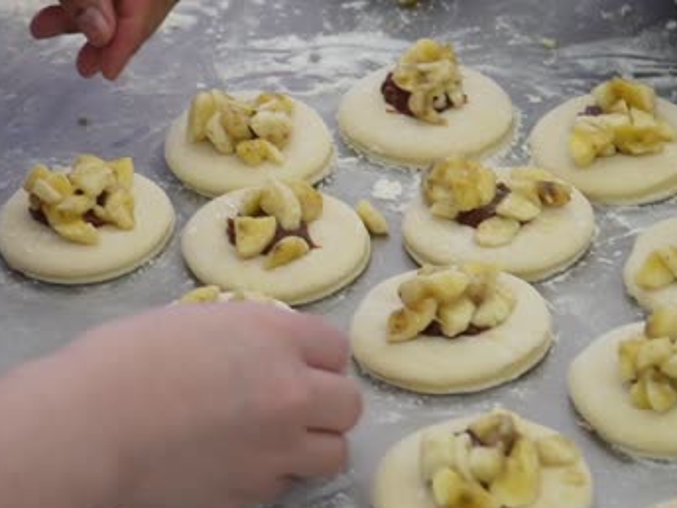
### If you measured the raw dough round seen at (451, 353) with a tape, what would you get along its longest side? (in centimetres)
8.0 centimetres

